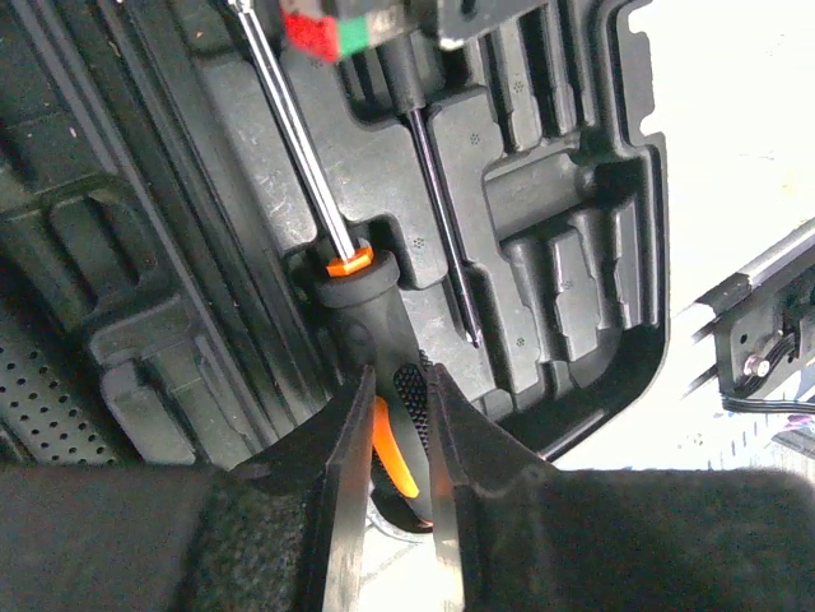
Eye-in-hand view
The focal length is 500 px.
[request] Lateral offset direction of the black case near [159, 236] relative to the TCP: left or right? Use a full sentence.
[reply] Relative to the end effector, the black case near [159, 236] falls on the left.
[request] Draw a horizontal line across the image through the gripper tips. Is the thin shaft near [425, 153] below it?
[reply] No.
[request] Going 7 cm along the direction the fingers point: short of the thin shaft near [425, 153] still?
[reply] No
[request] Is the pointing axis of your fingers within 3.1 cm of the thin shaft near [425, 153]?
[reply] No
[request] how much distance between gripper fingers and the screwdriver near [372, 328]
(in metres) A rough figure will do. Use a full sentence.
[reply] The gap from the gripper tips to the screwdriver near [372, 328] is around 0.02 m.
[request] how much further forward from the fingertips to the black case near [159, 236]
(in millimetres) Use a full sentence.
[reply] The gripper's remaining advance to be level with the black case near [159, 236] is 13 mm.
